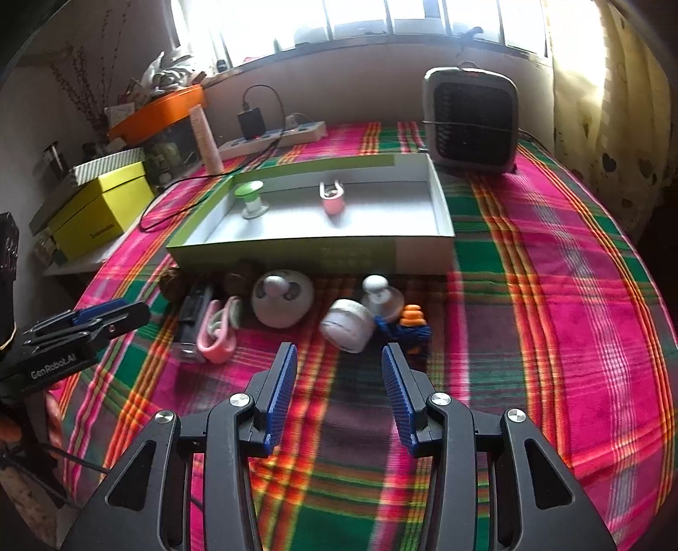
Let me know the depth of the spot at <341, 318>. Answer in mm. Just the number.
137

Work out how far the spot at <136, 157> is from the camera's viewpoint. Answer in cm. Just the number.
40

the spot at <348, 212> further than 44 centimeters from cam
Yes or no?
No.

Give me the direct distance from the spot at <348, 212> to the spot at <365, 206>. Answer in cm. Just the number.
2

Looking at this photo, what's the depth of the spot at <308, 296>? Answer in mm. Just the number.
166

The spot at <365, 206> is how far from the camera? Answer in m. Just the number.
0.25

